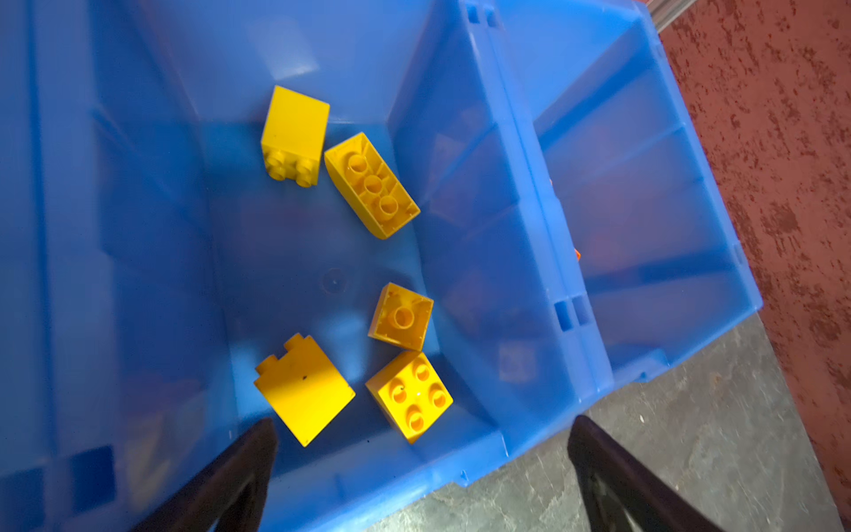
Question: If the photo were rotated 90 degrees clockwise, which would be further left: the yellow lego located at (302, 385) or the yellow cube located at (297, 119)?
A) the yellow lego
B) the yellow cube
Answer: A

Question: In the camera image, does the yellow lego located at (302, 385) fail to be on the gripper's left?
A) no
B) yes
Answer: A

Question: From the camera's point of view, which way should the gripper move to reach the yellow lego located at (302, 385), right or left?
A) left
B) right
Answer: A

